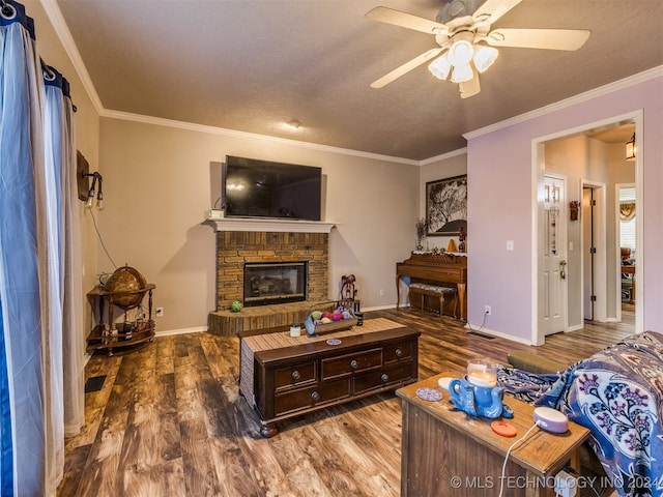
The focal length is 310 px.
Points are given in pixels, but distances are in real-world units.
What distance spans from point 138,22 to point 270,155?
2.49m

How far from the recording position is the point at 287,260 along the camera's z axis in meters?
4.61

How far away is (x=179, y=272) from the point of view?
13.1 ft

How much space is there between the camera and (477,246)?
13.9 ft

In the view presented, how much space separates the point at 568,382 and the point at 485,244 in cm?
328

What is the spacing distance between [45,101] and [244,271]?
2.88 meters

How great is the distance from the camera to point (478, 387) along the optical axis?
3.60 ft

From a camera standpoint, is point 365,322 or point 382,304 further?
point 382,304

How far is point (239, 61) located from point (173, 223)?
7.30 feet

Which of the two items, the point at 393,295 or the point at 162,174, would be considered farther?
the point at 393,295

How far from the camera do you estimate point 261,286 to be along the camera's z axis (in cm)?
446

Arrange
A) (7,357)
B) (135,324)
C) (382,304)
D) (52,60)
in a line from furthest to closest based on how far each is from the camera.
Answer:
(382,304) > (135,324) > (52,60) > (7,357)

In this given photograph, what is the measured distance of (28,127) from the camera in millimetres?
1281

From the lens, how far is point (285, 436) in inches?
76.7

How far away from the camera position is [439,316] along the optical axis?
4.91 meters

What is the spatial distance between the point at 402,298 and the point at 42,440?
16.9 feet

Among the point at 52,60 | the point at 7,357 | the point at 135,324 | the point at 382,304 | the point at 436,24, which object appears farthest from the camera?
the point at 382,304

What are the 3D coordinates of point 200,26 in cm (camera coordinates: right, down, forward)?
(-91, -154, 217)

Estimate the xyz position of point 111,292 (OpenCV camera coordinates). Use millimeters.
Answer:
(-2213, 443, 3139)

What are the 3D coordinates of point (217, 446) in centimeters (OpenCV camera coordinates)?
(-67, 117, 184)

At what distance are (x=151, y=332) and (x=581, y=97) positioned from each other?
522 centimetres

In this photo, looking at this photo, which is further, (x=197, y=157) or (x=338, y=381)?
(x=197, y=157)

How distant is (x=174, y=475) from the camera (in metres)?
1.60
